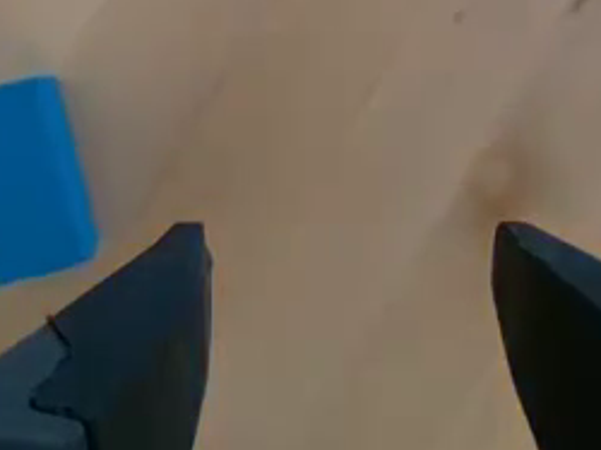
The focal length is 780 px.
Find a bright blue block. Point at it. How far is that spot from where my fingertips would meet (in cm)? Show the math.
Where the fingertips would meet: at (345, 261), depth: about 11.0 cm
Bright blue block: at (20, 176), depth: about 24.3 cm
Ahead = object depth - fingertip depth = 24.3 - 11.0 = 13.3 cm
Right of the fingertips: about -8.9 cm
Down from the fingertips: about -0.3 cm
Total distance = sqrt(ahead^2 + right^2 + down^2) = sqrt(13.3^2 + (-8.9)^2 + (-0.3)^2) = 16.0 cm
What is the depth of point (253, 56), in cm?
27.6
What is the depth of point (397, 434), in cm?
29.5
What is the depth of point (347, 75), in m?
0.281
